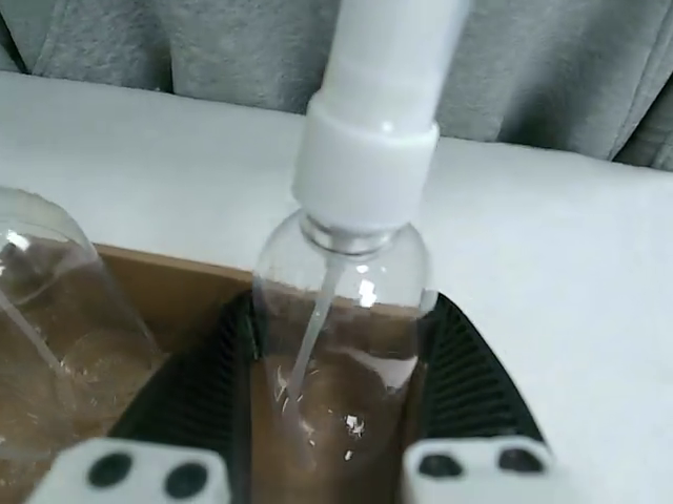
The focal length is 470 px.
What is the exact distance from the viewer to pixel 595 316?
235mm

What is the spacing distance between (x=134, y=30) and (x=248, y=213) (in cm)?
12.6

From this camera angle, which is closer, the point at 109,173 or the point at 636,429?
the point at 636,429

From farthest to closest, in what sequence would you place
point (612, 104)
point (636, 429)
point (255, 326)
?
point (612, 104) → point (636, 429) → point (255, 326)

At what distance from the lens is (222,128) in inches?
11.92

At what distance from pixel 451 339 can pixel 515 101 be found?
0.712 ft

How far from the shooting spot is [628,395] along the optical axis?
210 millimetres

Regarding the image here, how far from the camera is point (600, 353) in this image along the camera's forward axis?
22.2 centimetres

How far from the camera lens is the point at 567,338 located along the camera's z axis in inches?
8.89

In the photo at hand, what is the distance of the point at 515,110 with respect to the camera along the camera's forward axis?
0.953 ft

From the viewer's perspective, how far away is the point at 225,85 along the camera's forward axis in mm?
288

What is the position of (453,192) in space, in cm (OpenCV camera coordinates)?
(6.4, -3.6, 28.3)

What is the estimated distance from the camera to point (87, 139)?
0.959 ft

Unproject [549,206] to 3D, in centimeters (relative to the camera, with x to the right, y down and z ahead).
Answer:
(12.0, -2.7, 28.1)

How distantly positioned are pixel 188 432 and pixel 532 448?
59 mm

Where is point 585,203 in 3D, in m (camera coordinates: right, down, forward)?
(0.143, -0.029, 0.284)

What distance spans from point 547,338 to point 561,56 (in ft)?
0.49

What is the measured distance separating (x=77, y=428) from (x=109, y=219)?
11.5 centimetres

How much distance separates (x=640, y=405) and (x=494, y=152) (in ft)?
0.55

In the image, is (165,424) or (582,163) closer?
(165,424)

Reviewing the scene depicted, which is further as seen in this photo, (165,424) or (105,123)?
(105,123)

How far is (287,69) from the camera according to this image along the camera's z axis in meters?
0.28

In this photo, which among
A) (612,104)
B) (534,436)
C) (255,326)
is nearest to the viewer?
(534,436)
